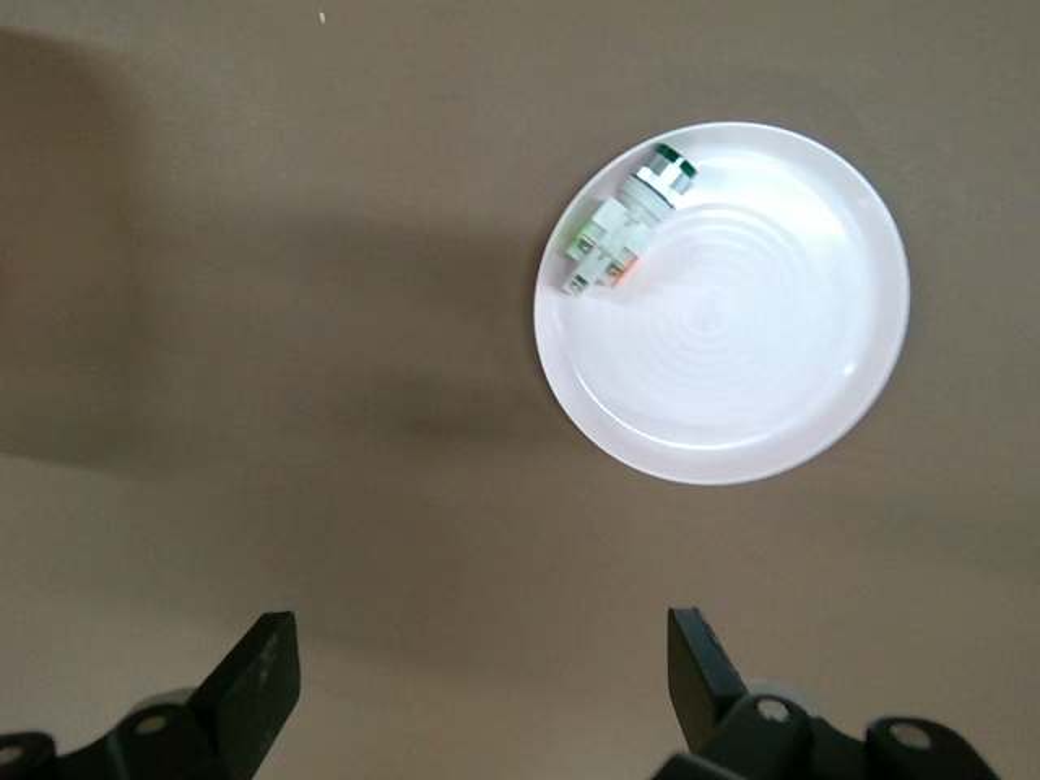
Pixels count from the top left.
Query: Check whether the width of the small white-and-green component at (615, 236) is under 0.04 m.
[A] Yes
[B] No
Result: A
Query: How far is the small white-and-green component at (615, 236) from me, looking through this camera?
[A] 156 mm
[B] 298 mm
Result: B
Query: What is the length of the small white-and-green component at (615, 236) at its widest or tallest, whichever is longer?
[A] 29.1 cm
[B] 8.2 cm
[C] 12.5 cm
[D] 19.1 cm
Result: B
